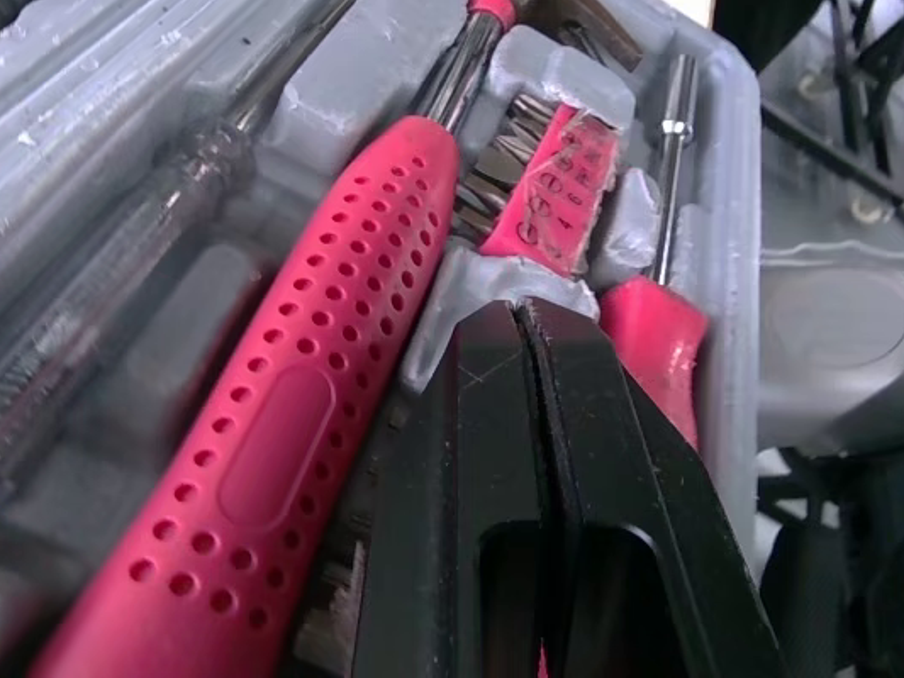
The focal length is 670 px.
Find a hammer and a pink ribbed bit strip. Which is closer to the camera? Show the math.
Hammer: pixel (302, 407), depth ≈ 8.6 cm
Pink ribbed bit strip: pixel (557, 178), depth ≈ 12.9 cm
Depths: 8.6 < 12.9
Closer: hammer
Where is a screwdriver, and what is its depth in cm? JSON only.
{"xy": [56, 341], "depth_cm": 8.2}
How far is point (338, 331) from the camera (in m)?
0.094
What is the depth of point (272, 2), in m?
0.120
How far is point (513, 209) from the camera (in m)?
0.122
